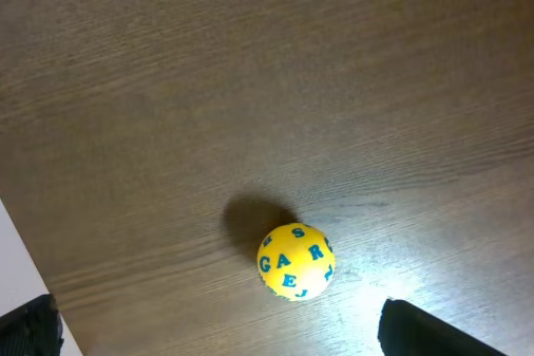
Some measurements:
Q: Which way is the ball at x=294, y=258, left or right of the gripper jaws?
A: right
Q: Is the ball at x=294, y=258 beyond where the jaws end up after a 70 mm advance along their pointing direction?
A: yes
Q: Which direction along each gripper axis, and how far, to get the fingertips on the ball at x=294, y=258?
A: right by 53 mm, down by 88 mm, forward by 148 mm
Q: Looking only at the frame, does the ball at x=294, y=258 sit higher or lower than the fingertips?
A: higher
